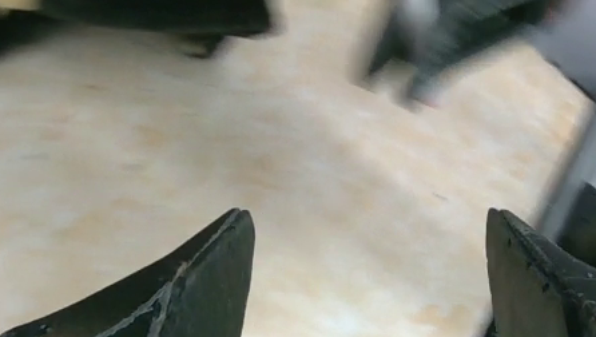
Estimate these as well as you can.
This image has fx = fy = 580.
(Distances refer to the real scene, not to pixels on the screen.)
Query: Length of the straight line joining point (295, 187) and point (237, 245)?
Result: 11.7 inches
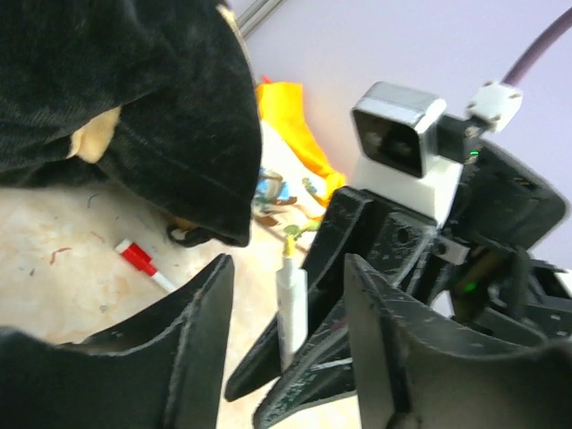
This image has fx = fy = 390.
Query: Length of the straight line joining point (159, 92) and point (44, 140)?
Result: 3.0 inches
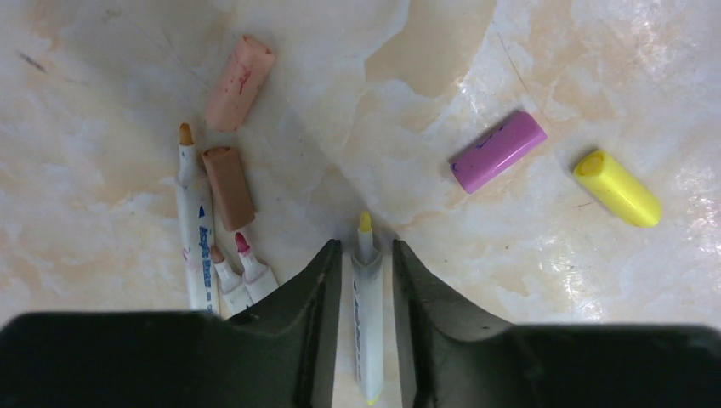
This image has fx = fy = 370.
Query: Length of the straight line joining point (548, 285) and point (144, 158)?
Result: 6.7 inches
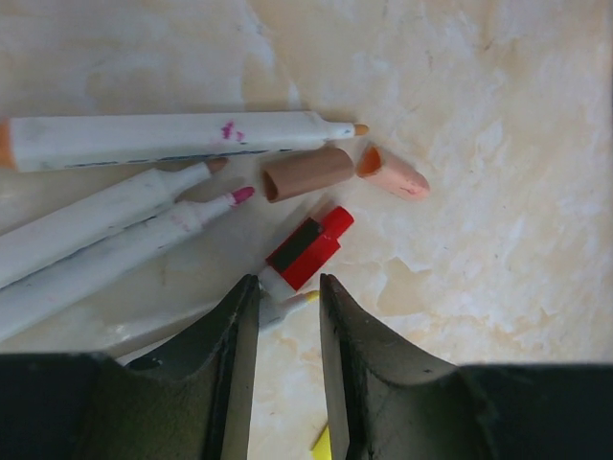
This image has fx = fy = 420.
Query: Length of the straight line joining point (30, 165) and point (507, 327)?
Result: 10.4 inches
